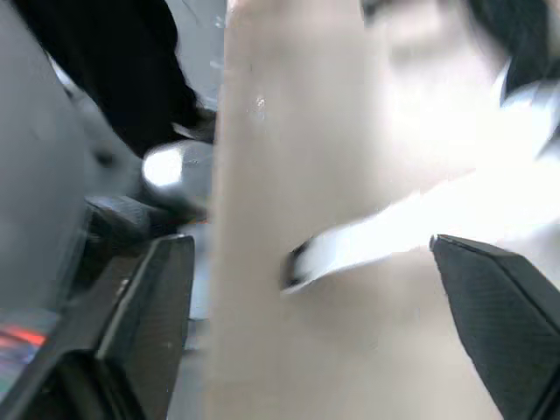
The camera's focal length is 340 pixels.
Prompt: Find the depth of the surface at 127,265. I need it in cm.
Response: It's roughly 7.1 cm from the lens.

Prompt: Can you tell how far the surface at 549,381 is from the camera? I need it in cm.
Response: Somewhere near 5.9 cm.

Prompt: What is the Euclidean distance between the surface at 127,265 and the surface at 282,24? I need it in cm.
Response: Approximately 23.2 cm.

Prompt: depth from camera for the surface at 282,24
I need it in cm.
Response: It's roughly 24.7 cm from the lens.

Prompt: What's the camera depth reading for the surface at 143,303? I need it in cm.
Response: Roughly 6.4 cm from the viewpoint.

Prompt: Which lies at a shorter distance from the camera: the surface at 222,138 or the surface at 395,192?
Response: Going with the surface at 395,192.

